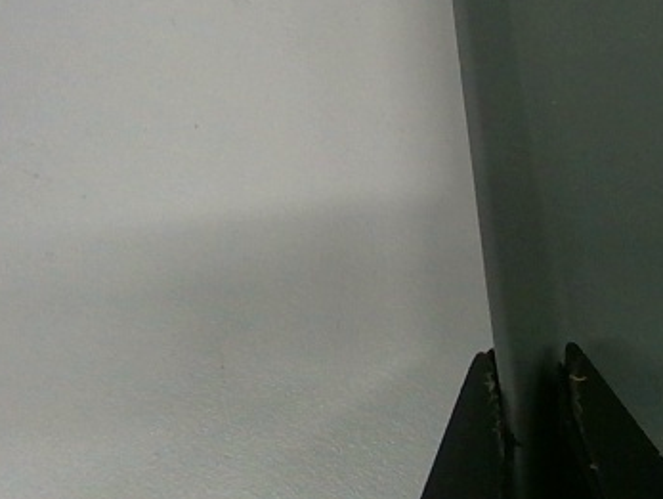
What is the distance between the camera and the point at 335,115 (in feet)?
0.440

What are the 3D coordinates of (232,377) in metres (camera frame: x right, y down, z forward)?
(-0.015, 0.020, 0.124)

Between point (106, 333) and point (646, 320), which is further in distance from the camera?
point (106, 333)

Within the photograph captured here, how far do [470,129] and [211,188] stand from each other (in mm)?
50

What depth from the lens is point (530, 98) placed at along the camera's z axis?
11.6 cm

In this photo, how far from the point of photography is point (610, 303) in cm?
10.3

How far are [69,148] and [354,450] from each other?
7.8cm

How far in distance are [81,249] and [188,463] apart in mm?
43

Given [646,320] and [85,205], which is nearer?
[646,320]

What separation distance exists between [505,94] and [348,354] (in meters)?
0.046

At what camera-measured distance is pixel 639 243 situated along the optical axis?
0.341ft

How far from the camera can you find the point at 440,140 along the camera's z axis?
0.126 meters

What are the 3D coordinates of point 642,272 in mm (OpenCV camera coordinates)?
(43, 3, 103)

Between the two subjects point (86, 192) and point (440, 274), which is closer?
point (440, 274)

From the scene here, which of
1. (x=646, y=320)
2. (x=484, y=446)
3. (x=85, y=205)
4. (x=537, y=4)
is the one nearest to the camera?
(x=484, y=446)

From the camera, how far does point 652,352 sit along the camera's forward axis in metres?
0.099

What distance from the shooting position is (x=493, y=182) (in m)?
0.105

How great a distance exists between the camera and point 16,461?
13.1cm

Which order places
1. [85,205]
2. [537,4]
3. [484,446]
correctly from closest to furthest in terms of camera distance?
1. [484,446]
2. [537,4]
3. [85,205]

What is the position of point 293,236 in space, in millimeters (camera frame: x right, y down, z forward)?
(-6, -2, 128)

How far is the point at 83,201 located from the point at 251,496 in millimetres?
61

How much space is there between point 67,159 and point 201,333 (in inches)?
1.78

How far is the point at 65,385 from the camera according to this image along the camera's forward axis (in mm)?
133
